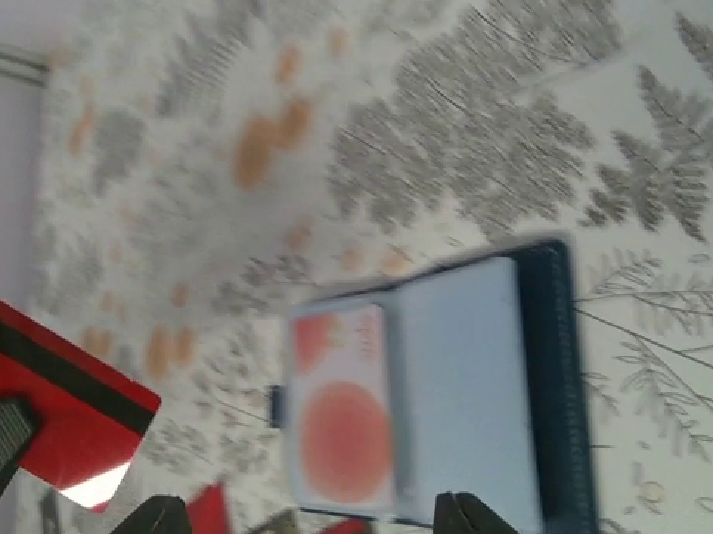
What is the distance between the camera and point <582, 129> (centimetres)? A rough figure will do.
It's 23 cm away.
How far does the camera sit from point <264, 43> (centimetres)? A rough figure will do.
It's roughly 40 cm from the lens.
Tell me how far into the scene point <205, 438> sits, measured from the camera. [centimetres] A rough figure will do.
39 cm from the camera.
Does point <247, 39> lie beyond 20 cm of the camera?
Yep
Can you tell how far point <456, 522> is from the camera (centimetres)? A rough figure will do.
I'd estimate 9 cm.
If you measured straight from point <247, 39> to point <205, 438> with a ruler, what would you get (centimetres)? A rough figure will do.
I'd say 26 cm.
